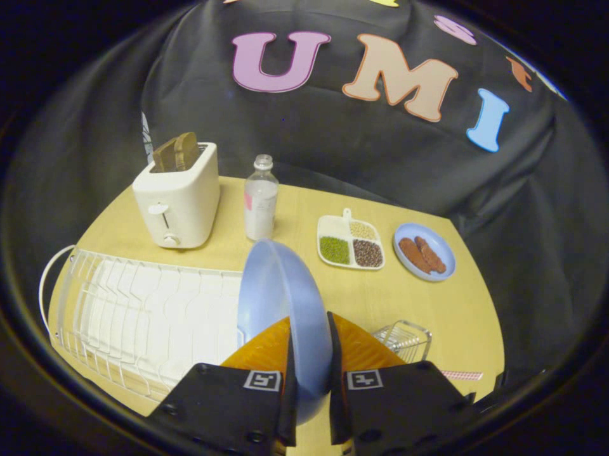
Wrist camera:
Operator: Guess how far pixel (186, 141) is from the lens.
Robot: 33.8 centimeters
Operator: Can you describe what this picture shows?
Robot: A robot gripper holds a light blue dish above a pale table with kitchen items, in front of a dark cloth decorated with colorful letters.
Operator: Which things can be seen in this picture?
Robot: Toaster, bottle, dish rack, divided tray, blue dishes, wire basket, gripper, colorful letters
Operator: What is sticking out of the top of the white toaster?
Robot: Brown slices that look like toast are in the toaster.
